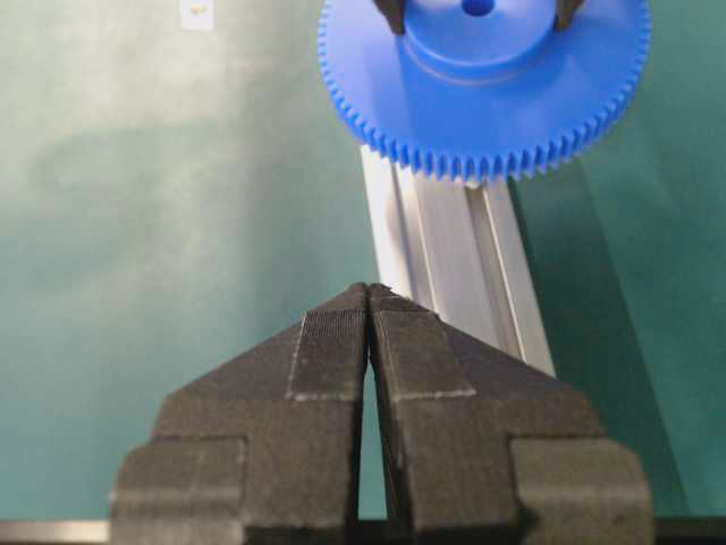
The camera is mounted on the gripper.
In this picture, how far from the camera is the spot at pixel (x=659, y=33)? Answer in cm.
39 centimetres.
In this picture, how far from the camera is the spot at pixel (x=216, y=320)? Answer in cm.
32 centimetres.
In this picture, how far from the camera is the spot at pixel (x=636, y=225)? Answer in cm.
33 centimetres.
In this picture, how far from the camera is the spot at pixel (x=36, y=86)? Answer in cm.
39 centimetres.
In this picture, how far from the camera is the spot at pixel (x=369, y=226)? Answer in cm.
34 centimetres.
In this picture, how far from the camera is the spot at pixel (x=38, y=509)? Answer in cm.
28 centimetres.
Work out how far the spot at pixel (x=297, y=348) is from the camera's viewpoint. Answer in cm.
11 centimetres.
